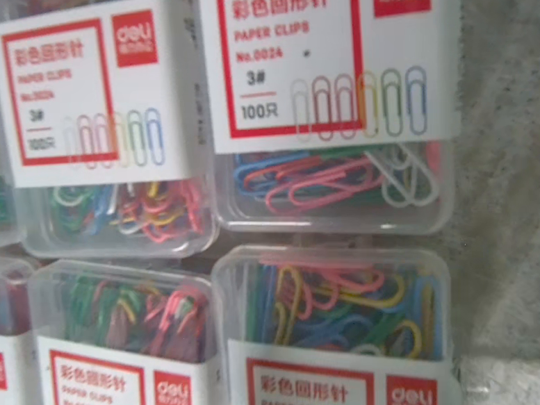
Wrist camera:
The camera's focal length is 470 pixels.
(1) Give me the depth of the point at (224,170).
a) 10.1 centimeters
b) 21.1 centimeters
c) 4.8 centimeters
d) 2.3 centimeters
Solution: a
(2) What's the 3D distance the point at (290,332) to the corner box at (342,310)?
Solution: 1.2 centimeters
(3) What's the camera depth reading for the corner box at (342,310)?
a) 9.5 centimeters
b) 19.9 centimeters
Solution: a
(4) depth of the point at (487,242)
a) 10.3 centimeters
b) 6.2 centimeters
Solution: a
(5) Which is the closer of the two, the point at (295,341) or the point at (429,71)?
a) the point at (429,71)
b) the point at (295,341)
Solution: a
